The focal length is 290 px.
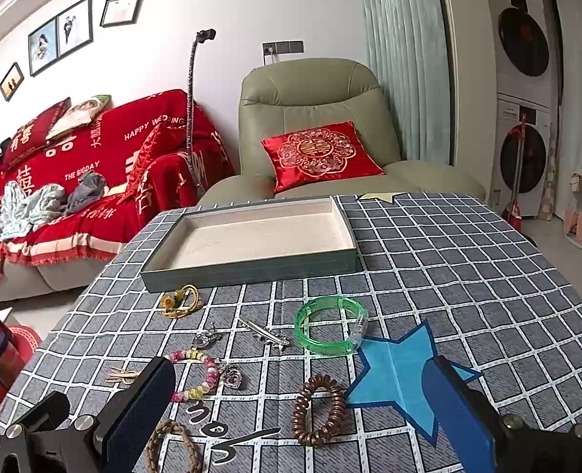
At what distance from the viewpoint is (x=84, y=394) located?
21.9cm

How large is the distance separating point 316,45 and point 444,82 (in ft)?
3.147

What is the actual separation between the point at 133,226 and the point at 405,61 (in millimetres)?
1446

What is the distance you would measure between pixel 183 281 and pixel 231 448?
237 millimetres

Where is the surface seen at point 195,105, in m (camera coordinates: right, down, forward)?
(-0.581, -0.828, 1.624)

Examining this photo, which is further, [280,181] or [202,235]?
[280,181]

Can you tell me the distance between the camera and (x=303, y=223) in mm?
515

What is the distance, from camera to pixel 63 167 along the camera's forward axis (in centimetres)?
148.0

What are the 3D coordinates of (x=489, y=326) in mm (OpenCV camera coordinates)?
(212, 89, 250)

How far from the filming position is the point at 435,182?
0.904 meters

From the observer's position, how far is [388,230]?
0.468 metres

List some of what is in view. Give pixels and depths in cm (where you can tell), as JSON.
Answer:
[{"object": "brown coil bracelet", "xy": [319, 409]}, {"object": "table", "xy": [471, 284], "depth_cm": 31.5}, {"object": "green bangle", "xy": [331, 325]}, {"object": "empty grey tray", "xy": [253, 270], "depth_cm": 36.1}, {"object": "braided tan ring", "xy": [173, 459]}, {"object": "yellow cord bracelet", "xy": [180, 301]}]

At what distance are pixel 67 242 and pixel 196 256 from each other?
107.6 centimetres

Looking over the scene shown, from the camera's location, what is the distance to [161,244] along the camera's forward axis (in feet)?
1.450

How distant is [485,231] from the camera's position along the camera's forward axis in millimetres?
436

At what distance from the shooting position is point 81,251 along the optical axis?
1.065m

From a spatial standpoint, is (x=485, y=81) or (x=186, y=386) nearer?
(x=186, y=386)

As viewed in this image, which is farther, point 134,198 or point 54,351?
point 134,198
